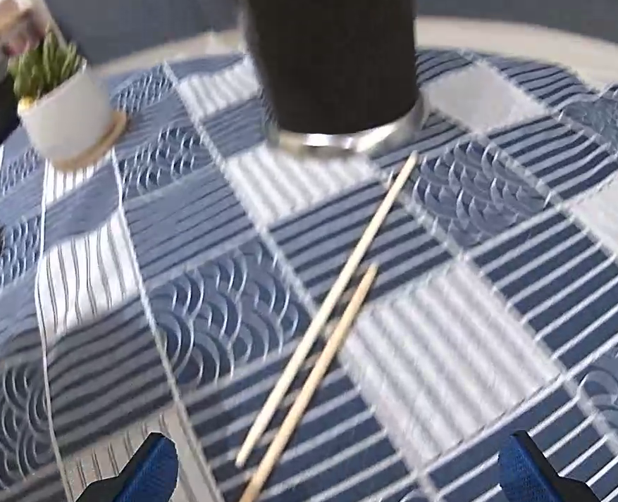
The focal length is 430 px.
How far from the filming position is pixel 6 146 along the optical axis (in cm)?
43.7

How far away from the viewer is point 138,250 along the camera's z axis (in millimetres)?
250

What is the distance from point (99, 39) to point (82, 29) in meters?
0.03

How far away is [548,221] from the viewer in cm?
20.8

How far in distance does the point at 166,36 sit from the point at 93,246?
1.150 feet

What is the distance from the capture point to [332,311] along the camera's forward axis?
0.20m

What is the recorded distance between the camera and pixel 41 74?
0.29 m

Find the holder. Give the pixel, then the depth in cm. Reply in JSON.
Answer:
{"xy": [326, 6], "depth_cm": 19.9}

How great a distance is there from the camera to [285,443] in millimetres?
161

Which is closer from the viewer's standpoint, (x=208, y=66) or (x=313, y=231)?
(x=313, y=231)

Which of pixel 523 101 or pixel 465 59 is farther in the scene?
pixel 465 59

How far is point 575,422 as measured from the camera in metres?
0.14

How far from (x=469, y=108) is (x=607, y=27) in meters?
0.23

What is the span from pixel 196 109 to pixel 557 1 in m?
0.36

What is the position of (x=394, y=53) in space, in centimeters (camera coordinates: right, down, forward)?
(4.7, -11.7, 23.2)

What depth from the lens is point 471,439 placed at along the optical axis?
0.15m

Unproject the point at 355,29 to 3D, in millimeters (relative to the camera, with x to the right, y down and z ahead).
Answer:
(23, -120, 211)

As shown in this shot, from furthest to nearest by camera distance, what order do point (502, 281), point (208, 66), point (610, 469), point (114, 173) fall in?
point (208, 66) > point (114, 173) > point (502, 281) > point (610, 469)
